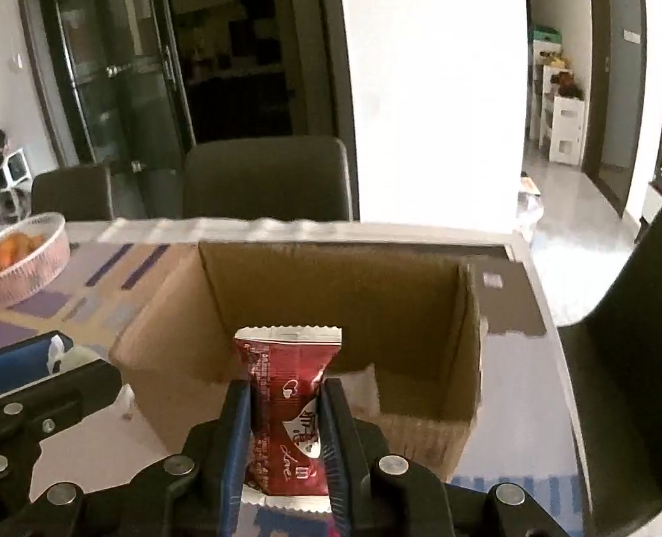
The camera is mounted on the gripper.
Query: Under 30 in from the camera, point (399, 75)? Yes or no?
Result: No.
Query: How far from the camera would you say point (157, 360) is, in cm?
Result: Approx. 27.9 cm.
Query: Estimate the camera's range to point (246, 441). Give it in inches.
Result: Approx. 3.6 in.
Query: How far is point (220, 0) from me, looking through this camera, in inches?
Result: Approx. 51.8 in.
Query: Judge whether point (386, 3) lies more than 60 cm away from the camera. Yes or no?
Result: Yes.
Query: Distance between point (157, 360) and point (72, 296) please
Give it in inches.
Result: Approx. 15.4 in.
